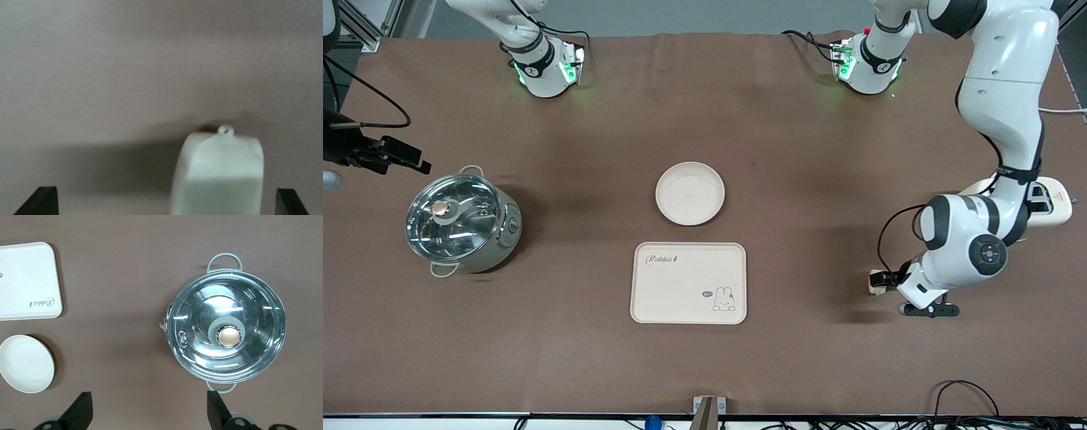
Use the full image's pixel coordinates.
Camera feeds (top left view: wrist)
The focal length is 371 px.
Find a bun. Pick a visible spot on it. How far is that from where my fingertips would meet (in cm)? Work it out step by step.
Where the fingertips would meet: at (166, 209), depth ≈ 16.4 cm
Bun: at (219, 210), depth ≈ 16.2 cm
Forward = object depth - fingertip depth = 16.2 - 16.4 = -0.2 cm
Right of the fingertips ≈ 2.3 cm
Down from the fingertips ≈ -0.1 cm
Distance = √(forward² + right² + down²) = √((-0.2)² + 2.3² + (-0.1)²) = 2.3 cm
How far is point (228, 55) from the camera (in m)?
0.180
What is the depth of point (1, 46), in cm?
17.2
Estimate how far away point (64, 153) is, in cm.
18.3
